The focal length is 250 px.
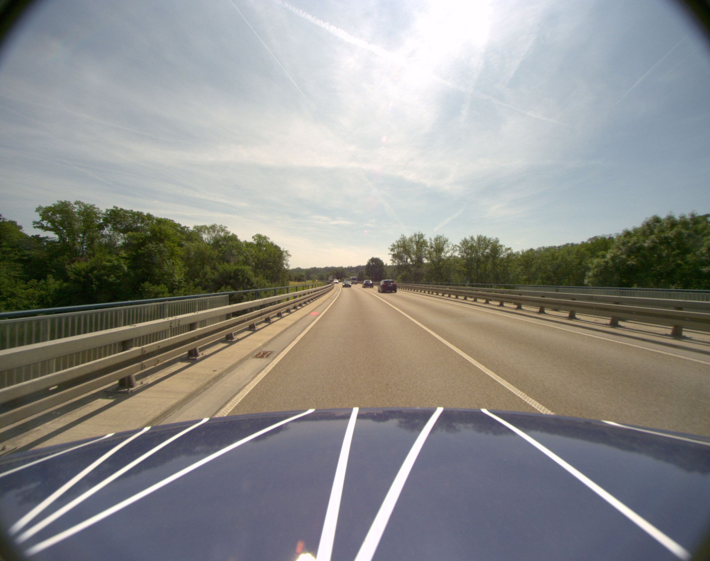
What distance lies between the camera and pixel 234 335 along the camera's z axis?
561 centimetres

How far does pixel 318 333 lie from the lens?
26.4 feet

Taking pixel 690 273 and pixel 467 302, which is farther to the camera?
pixel 690 273

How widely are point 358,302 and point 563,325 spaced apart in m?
11.9

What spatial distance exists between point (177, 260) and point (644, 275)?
230 ft

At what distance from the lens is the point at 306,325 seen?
9.36 meters

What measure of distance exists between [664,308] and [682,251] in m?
25.4

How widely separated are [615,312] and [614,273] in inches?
950

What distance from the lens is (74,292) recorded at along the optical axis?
45.2m

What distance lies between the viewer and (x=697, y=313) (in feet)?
17.0

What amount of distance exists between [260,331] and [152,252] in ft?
173

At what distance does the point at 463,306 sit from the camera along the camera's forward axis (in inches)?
543

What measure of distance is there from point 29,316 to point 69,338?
206ft

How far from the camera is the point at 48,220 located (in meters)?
60.7

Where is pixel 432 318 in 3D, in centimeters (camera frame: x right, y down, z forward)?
(304, 142, 1000)

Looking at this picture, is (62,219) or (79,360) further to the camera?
(62,219)

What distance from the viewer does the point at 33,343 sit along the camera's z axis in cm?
303

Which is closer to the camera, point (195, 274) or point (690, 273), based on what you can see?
point (690, 273)

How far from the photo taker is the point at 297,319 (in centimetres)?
1016

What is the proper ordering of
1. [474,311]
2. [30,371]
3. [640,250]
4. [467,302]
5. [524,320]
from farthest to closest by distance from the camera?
[640,250] > [467,302] > [474,311] > [524,320] > [30,371]

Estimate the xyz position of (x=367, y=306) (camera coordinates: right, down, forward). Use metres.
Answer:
(0.69, 1.40, 15.26)

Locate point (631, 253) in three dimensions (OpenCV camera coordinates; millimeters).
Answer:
(25645, -2809, 23264)

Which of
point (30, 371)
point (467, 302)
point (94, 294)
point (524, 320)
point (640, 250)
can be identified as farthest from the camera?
point (94, 294)
